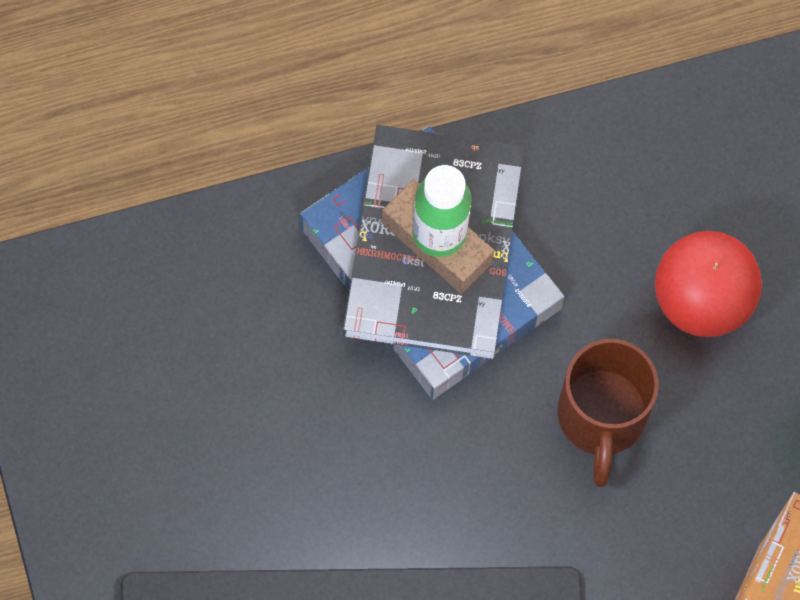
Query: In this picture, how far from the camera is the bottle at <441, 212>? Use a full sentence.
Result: The distance between the lens and the bottle at <441, 212> is 2.13 metres.
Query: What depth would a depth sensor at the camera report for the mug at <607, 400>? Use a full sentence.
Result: Seen from the camera, the mug at <607, 400> lies at a depth of 2.26 metres.
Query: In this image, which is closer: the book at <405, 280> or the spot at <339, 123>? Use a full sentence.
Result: Between the book at <405, 280> and the spot at <339, 123>, the lens is nearest to the book at <405, 280>.
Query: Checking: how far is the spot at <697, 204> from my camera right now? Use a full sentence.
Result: From the viewpoint of this photo, the spot at <697, 204> is 2.32 metres away.
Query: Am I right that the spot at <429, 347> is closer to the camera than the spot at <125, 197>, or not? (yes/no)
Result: yes
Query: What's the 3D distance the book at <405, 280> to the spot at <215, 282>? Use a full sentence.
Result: distance from the book at <405, 280> to the spot at <215, 282> is roughly 0.16 metres
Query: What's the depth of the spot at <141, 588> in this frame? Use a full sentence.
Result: The estimated depth of the spot at <141, 588> from the camera is 2.19 metres.
